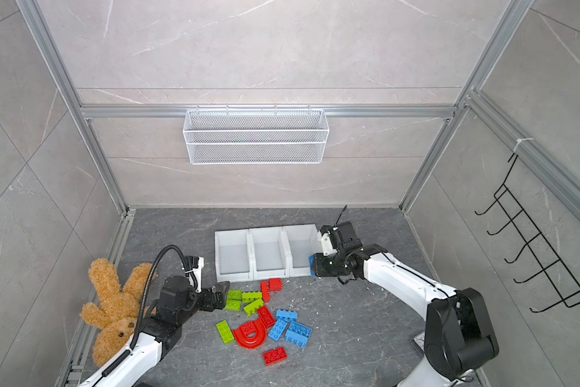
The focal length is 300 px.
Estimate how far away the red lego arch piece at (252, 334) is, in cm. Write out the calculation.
Physical span ≈ 8.6 cm
Edges: (241, 324), (262, 345)
Span in the image = √((262 − 241)² + (345 − 324)²) = 30 px
Distance = focal length × physical span ÷ span in the image = 300 × 8.6 ÷ 30 = 86.0 cm
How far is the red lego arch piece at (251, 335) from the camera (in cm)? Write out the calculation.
Physical span ≈ 9.0 cm
Edges: (240, 346), (262, 324)
Span in the image = √((262 − 240)² + (346 − 324)²) = 31 px
Distance = focal length × physical span ÷ span in the image = 300 × 9.0 ÷ 31 = 87.1 cm
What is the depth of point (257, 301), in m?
0.937
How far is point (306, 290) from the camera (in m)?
0.989
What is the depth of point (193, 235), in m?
1.141
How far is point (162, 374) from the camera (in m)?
0.823
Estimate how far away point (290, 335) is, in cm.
85.9
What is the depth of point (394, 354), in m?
0.860
